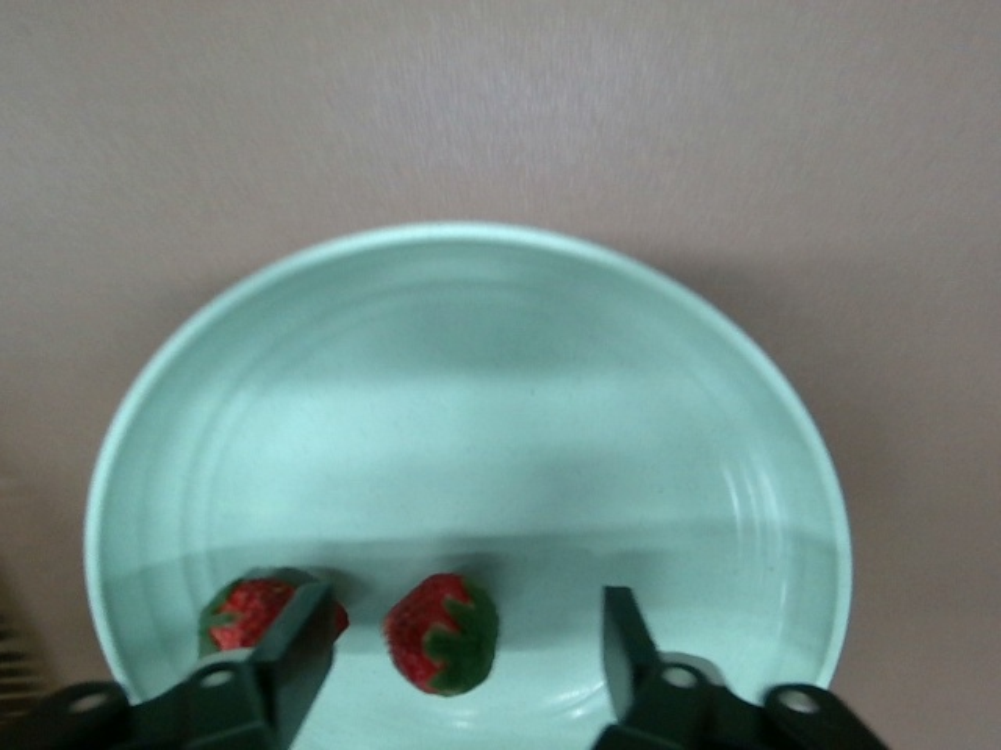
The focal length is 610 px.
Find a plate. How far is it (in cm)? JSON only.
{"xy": [470, 313], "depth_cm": 15.8}
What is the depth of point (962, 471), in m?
0.17
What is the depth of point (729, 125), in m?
0.15
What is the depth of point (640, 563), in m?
0.18
